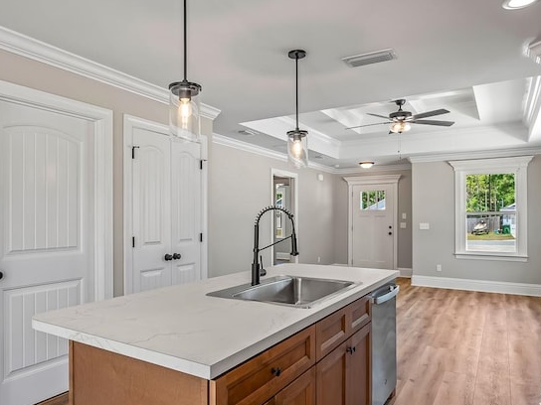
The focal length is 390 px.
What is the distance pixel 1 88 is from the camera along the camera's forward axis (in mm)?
2420

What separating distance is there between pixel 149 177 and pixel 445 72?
2584 millimetres

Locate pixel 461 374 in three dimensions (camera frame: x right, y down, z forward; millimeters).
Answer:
(1545, 1395, 3146)

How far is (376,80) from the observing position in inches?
133

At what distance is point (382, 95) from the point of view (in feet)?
12.4

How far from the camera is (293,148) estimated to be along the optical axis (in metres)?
2.72

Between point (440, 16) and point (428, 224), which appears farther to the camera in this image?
point (428, 224)

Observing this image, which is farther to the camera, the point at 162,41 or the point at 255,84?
the point at 255,84

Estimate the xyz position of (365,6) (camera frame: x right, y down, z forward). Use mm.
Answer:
(519, -1073, 2184)

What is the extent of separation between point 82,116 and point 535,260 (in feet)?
22.2

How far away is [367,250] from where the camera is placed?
879 cm

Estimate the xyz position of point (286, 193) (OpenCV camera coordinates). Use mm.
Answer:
(350, -198, 8426)

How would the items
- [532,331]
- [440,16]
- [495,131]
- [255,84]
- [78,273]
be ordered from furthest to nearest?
1. [495,131]
2. [532,331]
3. [255,84]
4. [78,273]
5. [440,16]

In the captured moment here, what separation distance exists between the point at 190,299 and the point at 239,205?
13.6 ft

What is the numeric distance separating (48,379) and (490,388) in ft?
10.4

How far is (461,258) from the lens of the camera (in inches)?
270

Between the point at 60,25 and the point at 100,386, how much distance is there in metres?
2.09

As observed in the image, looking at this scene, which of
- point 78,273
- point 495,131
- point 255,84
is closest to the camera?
point 78,273

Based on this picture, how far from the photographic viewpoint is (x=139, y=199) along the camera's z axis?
10.8ft

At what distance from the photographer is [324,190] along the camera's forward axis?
8.67m

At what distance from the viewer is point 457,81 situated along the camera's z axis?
3.37 m

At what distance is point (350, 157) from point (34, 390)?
6115 millimetres
